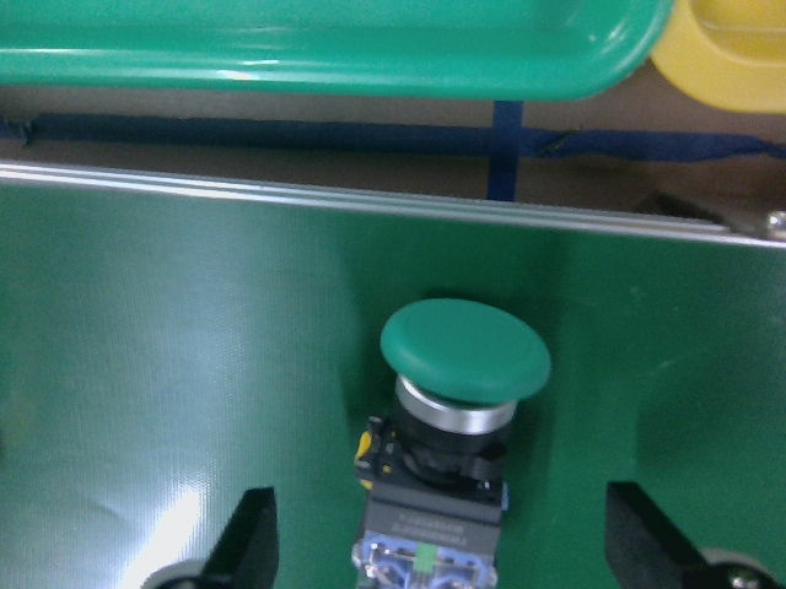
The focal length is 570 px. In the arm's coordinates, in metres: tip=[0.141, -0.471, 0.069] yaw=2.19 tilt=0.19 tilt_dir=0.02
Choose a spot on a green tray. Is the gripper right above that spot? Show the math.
Green tray: at (307, 55)
Where the gripper would land: (437, 500)
Offset right in the picture ~ -0.039 m
Offset up in the picture ~ 0.122 m
Picture right, in the arm's axes = (cos(yaw), sin(yaw)) = (cos(2.19), sin(2.19)) = (-0.580, 0.814)
Picture up, in the arm's axes = (-sin(yaw), cos(yaw)) = (-0.814, -0.580)
Move = offset right * picture right + offset up * picture up = -0.039 * (-0.580, 0.814) + 0.122 * (-0.814, -0.580) = (-0.077, -0.103) m
Target = tip + move = (0.141, -0.471) + (-0.077, -0.103) = (0.064, -0.574) m
Length of the move = sqrt((-0.077)**2 + (-0.103)**2) = 0.129 m
Lined up (within 0.02 m)? 0.129 >= 0.02, so no
